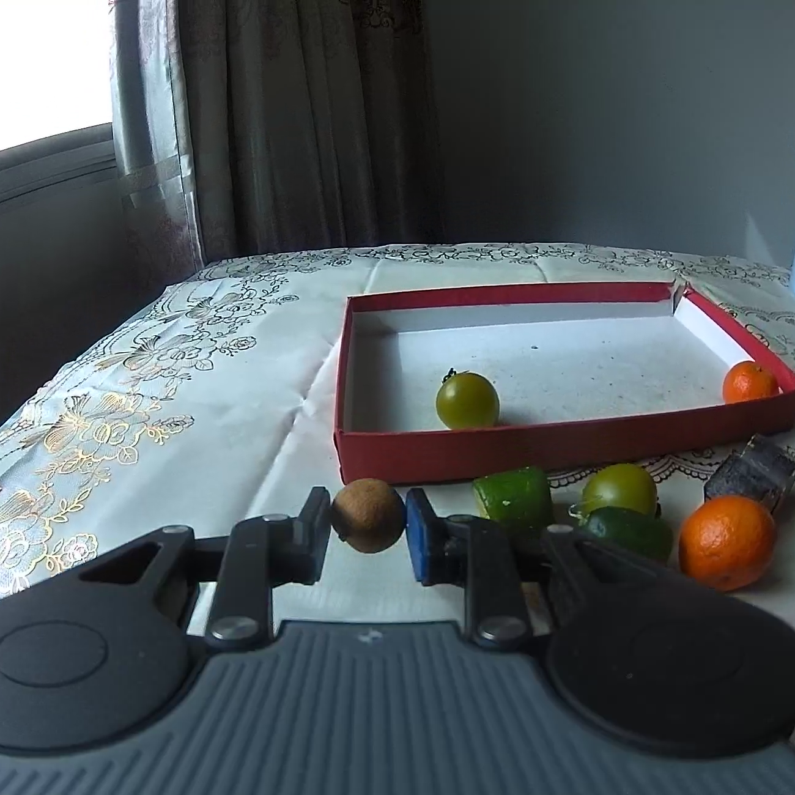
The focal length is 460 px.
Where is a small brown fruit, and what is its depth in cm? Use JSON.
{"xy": [367, 509], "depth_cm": 12.3}
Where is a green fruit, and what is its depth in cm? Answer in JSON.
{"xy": [642, 534], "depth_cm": 13.8}
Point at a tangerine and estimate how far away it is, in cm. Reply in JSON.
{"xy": [726, 542], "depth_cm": 12.5}
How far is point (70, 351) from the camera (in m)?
0.698
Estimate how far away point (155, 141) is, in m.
0.621
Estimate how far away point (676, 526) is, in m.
0.175
